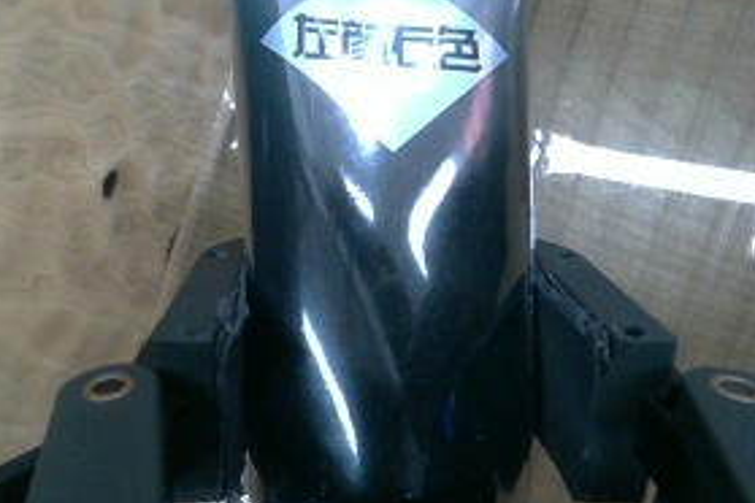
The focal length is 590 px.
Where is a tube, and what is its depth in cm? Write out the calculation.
Position in the image: (380, 74)
Opposite edges: (251, 249), (530, 243)
Size in the image = √((530 - 251)² + (249 - 243)²) = 279 px
Physical size ≈ 3.8 cm
Depth = focal length · physical size / size in the image = 590 · 3.8 / 279 = 8.0 cm
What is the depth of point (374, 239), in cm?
7.5
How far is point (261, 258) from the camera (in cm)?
8.0
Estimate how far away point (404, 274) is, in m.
0.07
